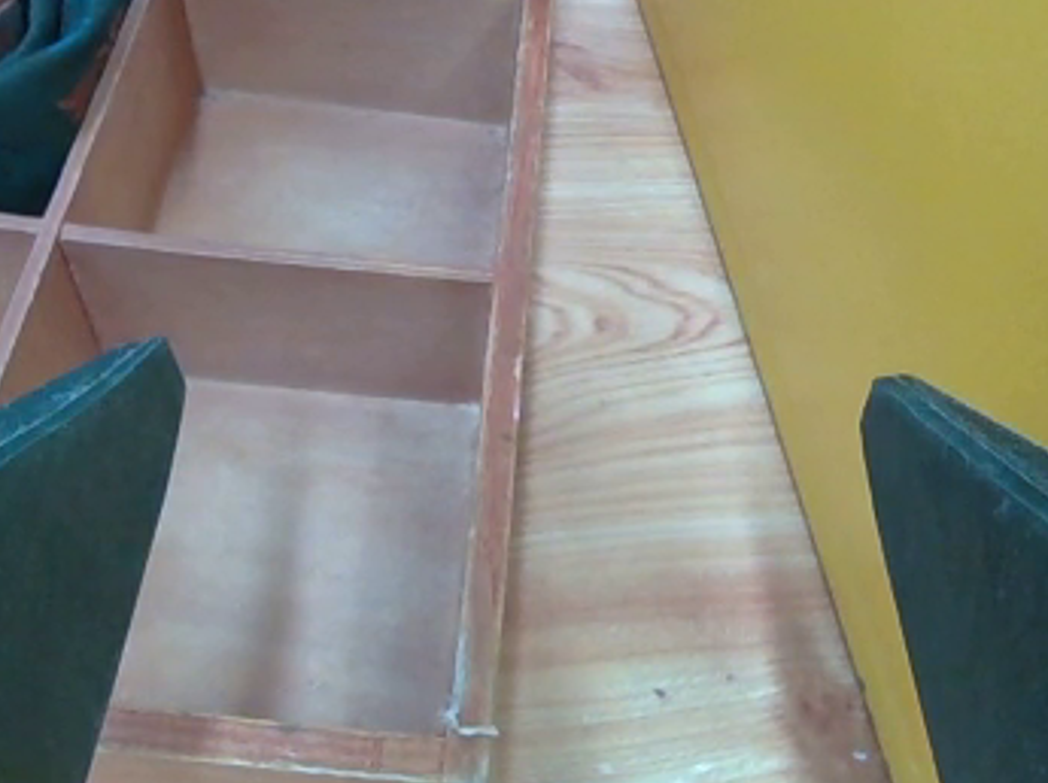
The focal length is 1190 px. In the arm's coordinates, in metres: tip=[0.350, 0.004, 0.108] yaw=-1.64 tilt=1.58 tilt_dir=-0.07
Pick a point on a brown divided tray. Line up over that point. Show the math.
Brown divided tray: pixel (296, 195)
Going straight down, the gripper lands at: (502, 549)
Offset right in the picture ≈ -0.051 m
Offset up in the picture ≈ 0.110 m
Picture right, in the arm's axes = (cos(yaw), sin(yaw)) = (cos(-1.64), sin(-1.64)) = (-0.069, -0.998)
Picture up, in the arm's axes = (-sin(yaw), cos(yaw)) = (0.998, -0.069)
Move = offset right * picture right + offset up * picture up = -0.051 * (-0.069, -0.998) + 0.110 * (0.998, -0.069) = (0.113, 0.043) m
Target = tip + move = (0.350, 0.004) + (0.113, 0.043) = (0.463, 0.047) m
Distance to move = sqrt(0.113^2 + 0.043^2) = 0.121 m
Lined up before the move (within 0.02 m)? 0.121 >= 0.02, so no
